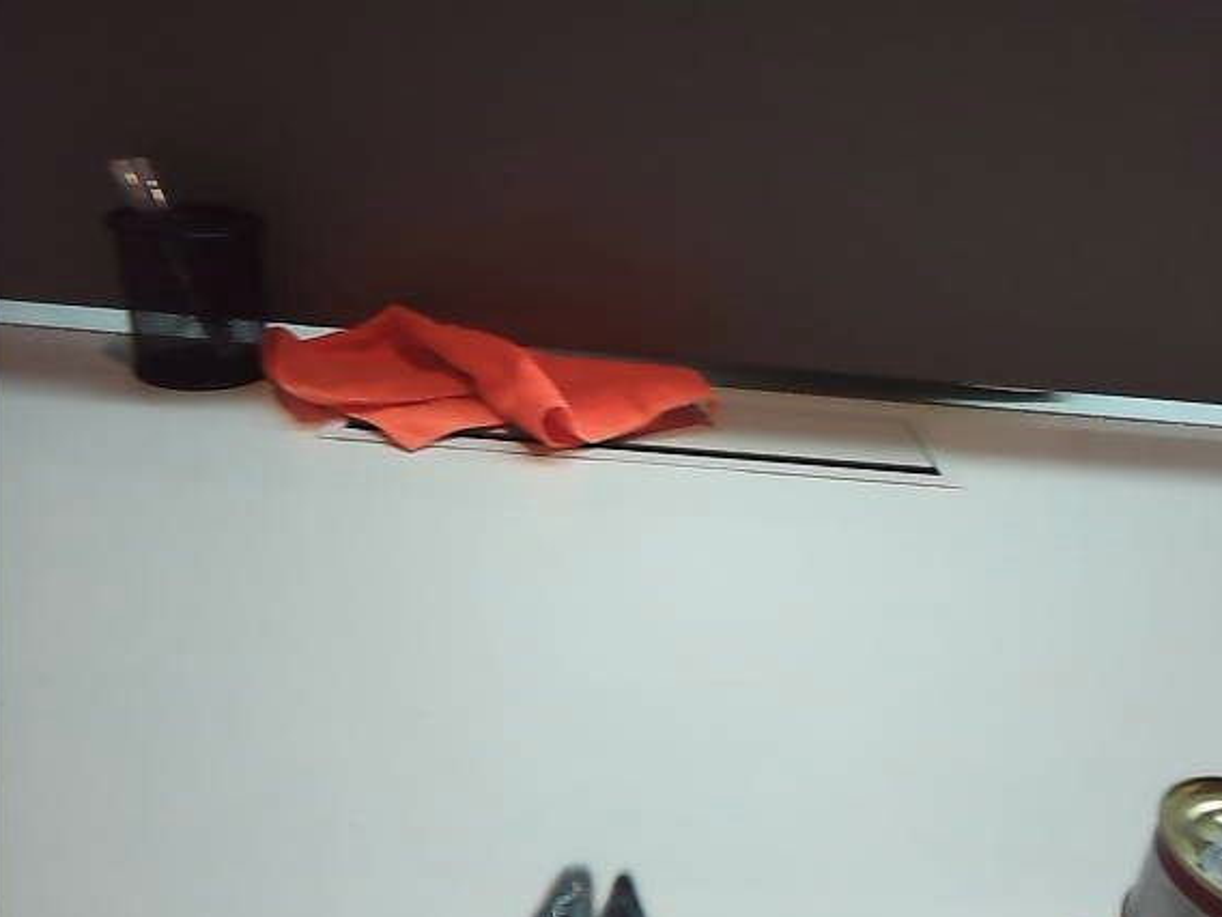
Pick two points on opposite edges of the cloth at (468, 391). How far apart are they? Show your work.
True size ≈ 25.8 cm
Edge pixels: (265, 347), (641, 429)
Size in the image = √((641 - 265)² + (429 - 347)²) = 385 px
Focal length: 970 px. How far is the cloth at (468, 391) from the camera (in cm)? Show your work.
Depth = focal length · true size / size in the image = 970 · 25.8 / 385 = 65.0 cm
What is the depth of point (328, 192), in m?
0.658
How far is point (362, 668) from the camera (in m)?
0.392
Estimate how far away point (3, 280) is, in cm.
68.1
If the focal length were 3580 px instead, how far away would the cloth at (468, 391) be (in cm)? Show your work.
Depth = focal length · true size / size in the image = 3580 · 25.8 / 385 = 239.9 cm
